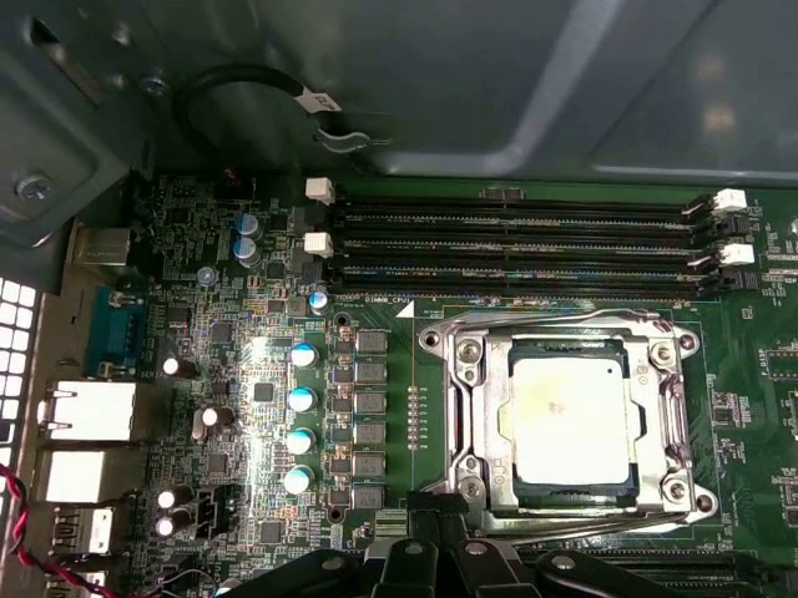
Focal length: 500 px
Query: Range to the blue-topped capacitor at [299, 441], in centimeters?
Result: around 16.2 cm
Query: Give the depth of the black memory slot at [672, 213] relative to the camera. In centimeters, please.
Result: around 18.7 cm
